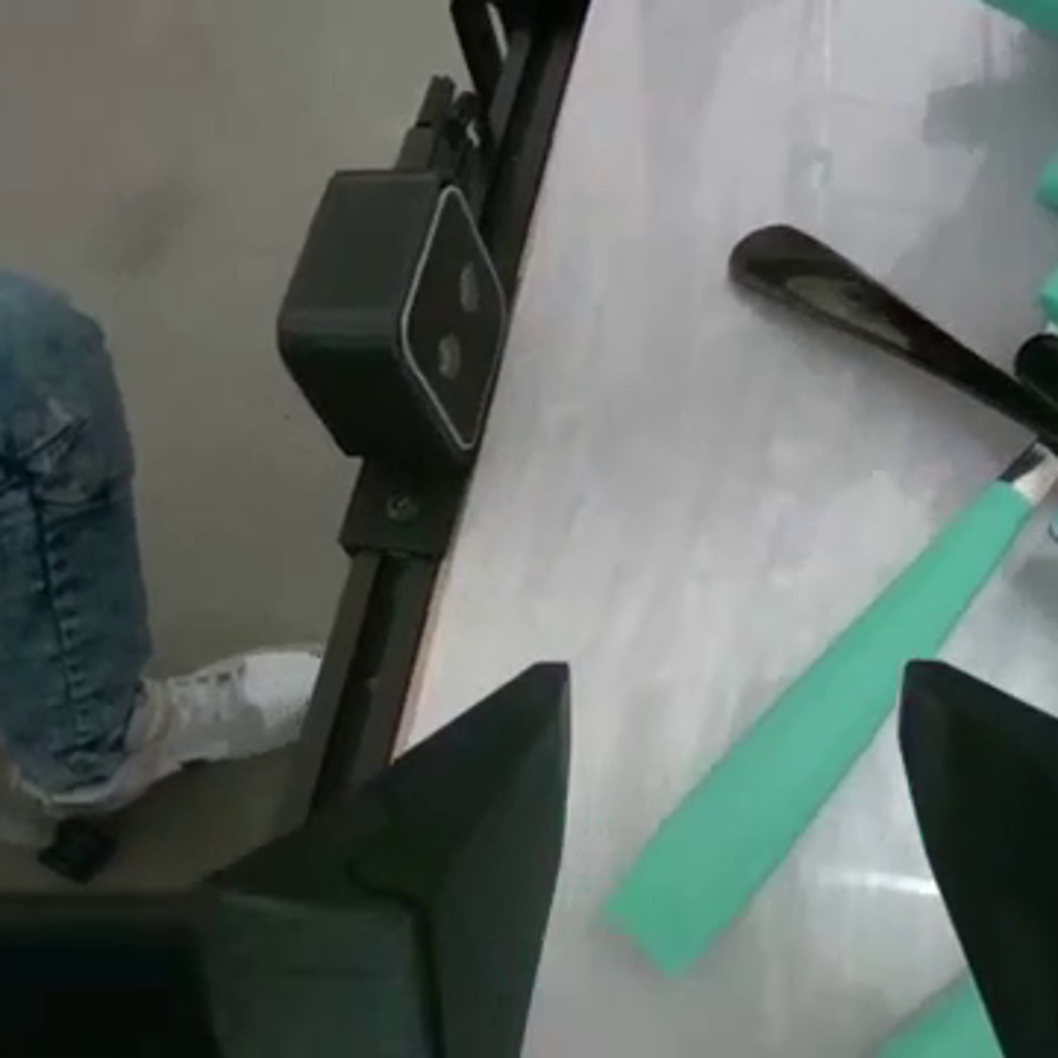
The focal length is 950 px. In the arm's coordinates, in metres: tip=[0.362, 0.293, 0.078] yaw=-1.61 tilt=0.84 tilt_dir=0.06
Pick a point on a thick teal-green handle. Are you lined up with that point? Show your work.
Thick teal-green handle: pixel (718, 847)
Spot straight below the gripper: (744, 803)
Offset right in the picture ≈ -0.005 m
Offset up in the picture ≈ -0.007 m
Picture right, in the arm's axes = (cos(yaw), sin(yaw)) = (cos(-1.61), sin(-1.61)) = (-0.039, -0.999)
Picture up, in the arm's axes = (-sin(yaw), cos(yaw)) = (0.999, -0.039)
Move = offset right × picture right + offset up × picture up = -0.005 × (-0.039, -0.999) + (-0.007) × (0.999, -0.039) = (-0.007, 0.005) m
New position = tip + move = (0.362, 0.293) + (-0.007, 0.005) = (0.355, 0.298) m
Distance to move = √((-0.007)² + 0.005²) = 0.009 m
Lined up (within 0.02 m)? 0.009 < 0.02, so yes
